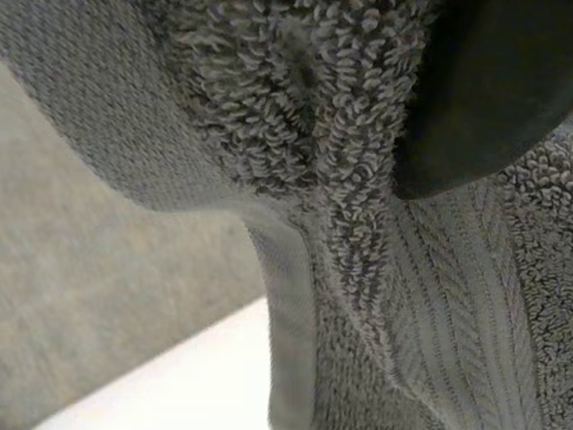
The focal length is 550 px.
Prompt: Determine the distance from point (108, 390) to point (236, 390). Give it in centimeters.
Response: 22.1

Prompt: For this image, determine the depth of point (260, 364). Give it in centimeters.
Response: 58.0

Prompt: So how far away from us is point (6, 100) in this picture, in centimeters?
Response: 63.5

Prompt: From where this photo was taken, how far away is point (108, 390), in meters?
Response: 0.692

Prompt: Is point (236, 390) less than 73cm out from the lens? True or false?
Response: true

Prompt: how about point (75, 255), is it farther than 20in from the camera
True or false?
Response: true

